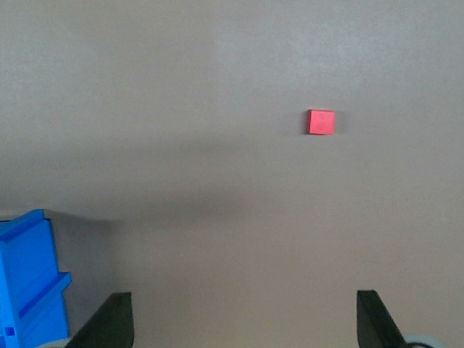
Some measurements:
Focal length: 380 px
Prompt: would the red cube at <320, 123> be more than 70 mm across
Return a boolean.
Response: False

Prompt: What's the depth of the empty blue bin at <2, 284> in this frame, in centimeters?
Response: 48.8 cm

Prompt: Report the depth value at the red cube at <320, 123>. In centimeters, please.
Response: 58.2 cm

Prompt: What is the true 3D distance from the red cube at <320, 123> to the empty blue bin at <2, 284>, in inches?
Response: 19.1 in

